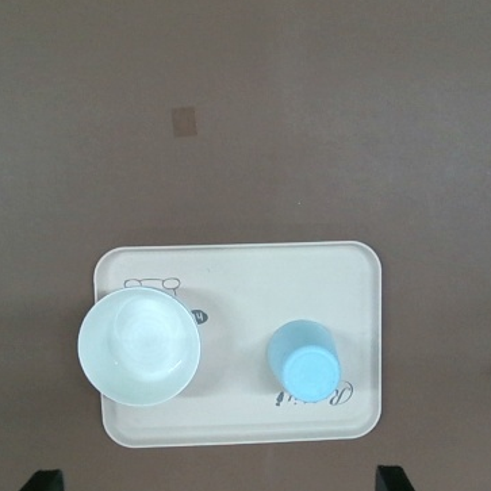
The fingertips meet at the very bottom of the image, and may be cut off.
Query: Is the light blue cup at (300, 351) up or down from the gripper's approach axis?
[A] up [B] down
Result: [B] down
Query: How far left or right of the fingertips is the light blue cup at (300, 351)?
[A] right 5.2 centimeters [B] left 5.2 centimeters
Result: [A] right 5.2 centimeters
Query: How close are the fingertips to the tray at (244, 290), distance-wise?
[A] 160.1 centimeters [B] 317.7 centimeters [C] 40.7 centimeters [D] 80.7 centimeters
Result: [C] 40.7 centimeters
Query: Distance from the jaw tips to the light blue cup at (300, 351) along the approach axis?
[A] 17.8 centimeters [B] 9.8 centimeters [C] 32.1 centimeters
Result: [C] 32.1 centimeters
